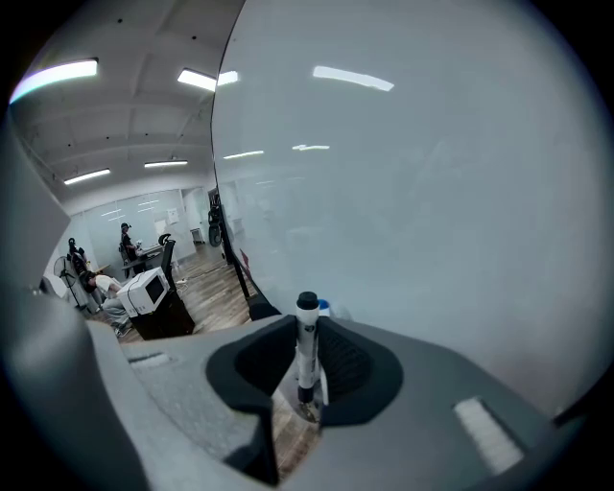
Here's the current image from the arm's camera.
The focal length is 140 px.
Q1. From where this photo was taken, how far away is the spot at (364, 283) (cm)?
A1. 9.3 centimeters

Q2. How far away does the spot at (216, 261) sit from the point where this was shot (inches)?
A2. 133.4 inches

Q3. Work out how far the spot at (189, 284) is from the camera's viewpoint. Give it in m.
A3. 2.469 meters

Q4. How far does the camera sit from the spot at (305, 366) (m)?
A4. 0.108 meters

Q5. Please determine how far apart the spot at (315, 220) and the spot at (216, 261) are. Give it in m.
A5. 4.084 meters

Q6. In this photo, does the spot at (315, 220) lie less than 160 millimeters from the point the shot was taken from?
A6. yes

